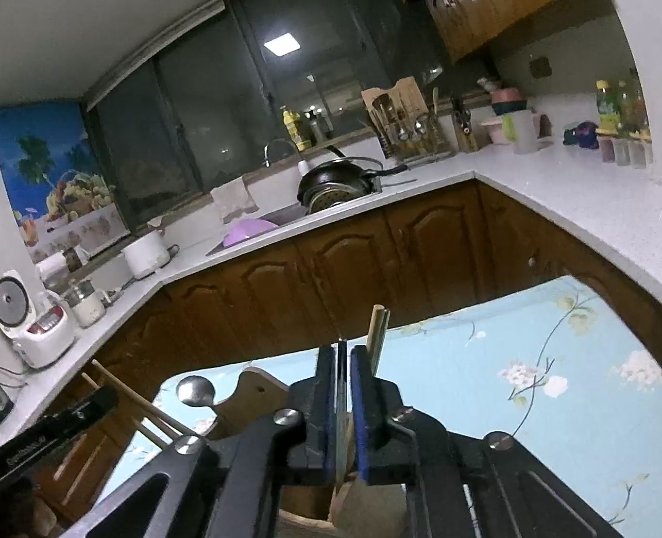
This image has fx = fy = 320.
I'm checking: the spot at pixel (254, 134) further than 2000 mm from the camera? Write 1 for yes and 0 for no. 0
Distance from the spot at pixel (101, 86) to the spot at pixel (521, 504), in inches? 99.3
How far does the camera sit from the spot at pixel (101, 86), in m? 1.469
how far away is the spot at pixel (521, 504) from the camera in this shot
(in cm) 4.0
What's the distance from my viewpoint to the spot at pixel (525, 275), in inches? 29.2
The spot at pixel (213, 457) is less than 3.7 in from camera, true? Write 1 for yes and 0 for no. 1
